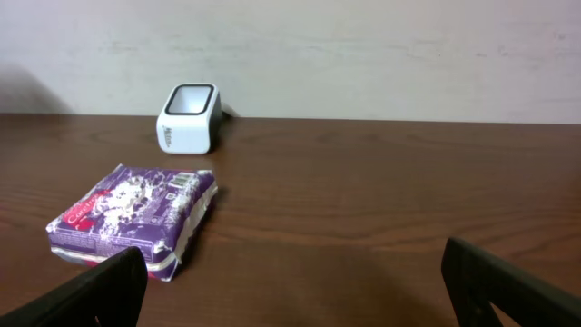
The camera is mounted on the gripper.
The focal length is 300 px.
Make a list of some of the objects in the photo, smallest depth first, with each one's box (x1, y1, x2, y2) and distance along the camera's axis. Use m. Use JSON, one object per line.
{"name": "purple plastic package", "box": [46, 165, 217, 282], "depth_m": 0.282}
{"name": "white square device", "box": [156, 84, 222, 154], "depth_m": 0.462}

